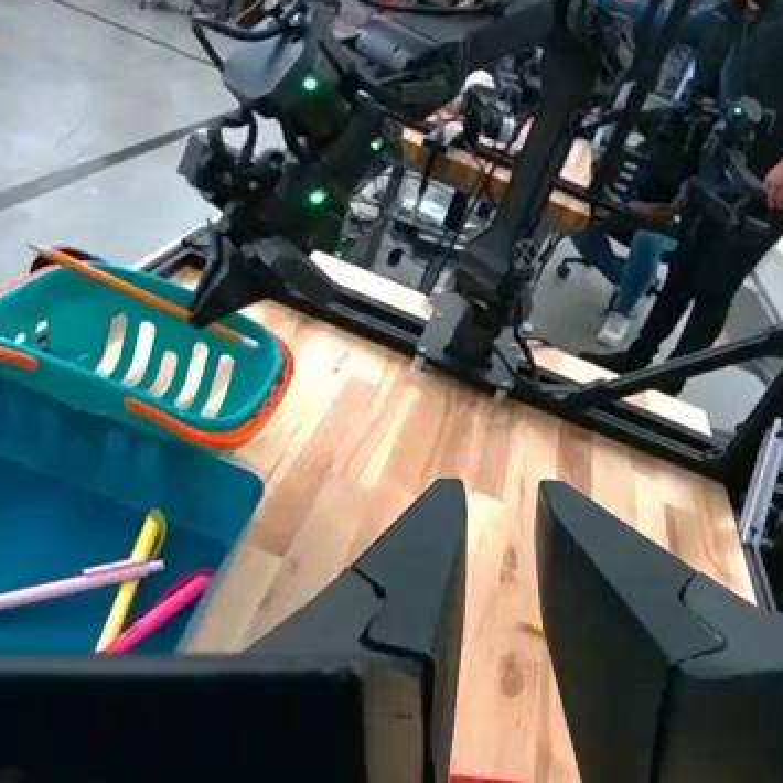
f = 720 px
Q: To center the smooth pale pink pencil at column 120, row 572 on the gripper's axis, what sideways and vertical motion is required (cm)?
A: Move the gripper 22.9 centimetres left and 22.0 centimetres down.
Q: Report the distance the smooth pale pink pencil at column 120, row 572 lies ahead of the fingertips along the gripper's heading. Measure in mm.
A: Looks like 308 millimetres.
